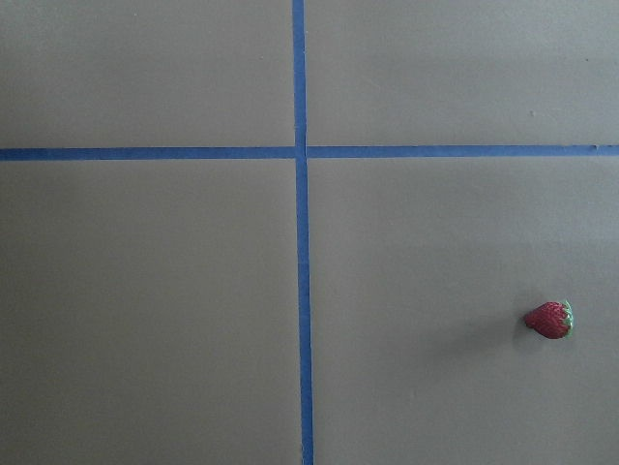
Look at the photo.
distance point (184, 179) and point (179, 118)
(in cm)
approximately 5.1 cm
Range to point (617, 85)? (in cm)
approximately 40.5 cm
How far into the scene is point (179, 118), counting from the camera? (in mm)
approximately 375 mm
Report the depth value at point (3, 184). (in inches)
approximately 14.3 in
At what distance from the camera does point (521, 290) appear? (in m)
approximately 0.401 m
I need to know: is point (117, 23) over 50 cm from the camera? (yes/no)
no
